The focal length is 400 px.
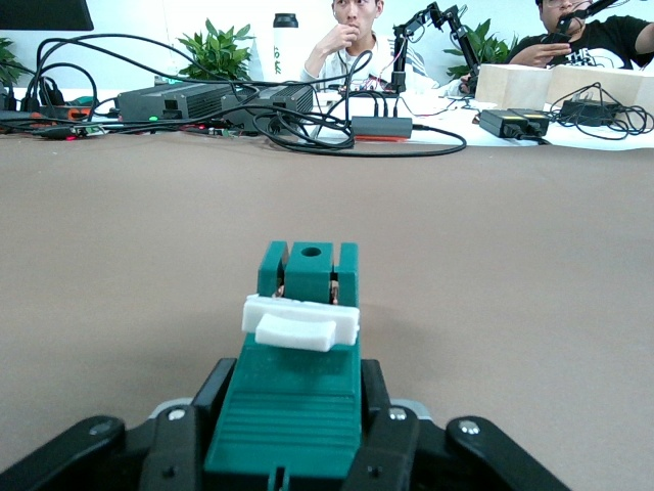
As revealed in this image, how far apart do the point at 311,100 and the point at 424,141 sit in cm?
29.5

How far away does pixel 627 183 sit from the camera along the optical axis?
16.53 inches

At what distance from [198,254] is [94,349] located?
98 mm

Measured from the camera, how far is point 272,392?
12.7 cm

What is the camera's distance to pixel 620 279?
24.7cm

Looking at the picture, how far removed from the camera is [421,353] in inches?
7.38

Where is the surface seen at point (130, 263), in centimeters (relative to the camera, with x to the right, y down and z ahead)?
(-13.2, 0.9, 26.0)

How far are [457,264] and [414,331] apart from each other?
0.081m

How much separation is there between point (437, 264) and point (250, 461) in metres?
0.187

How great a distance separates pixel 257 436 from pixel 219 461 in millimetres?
12

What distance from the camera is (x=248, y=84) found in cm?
71.3

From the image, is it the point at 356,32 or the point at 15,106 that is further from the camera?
the point at 356,32

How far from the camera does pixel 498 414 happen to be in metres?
0.157

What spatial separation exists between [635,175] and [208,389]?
516 millimetres

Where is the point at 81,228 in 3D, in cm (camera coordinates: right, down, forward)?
(-19.5, -1.7, 30.8)

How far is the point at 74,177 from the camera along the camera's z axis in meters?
0.419

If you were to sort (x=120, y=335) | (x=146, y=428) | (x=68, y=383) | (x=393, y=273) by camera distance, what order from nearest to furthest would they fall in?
1. (x=146, y=428)
2. (x=68, y=383)
3. (x=120, y=335)
4. (x=393, y=273)

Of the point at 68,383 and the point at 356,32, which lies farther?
the point at 356,32

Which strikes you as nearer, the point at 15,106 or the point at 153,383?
the point at 153,383

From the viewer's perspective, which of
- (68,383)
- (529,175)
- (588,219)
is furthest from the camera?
(529,175)

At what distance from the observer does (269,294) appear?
0.161 m

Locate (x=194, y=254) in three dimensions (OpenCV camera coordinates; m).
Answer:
(-0.093, 0.003, 0.272)

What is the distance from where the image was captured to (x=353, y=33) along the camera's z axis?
1.308 metres
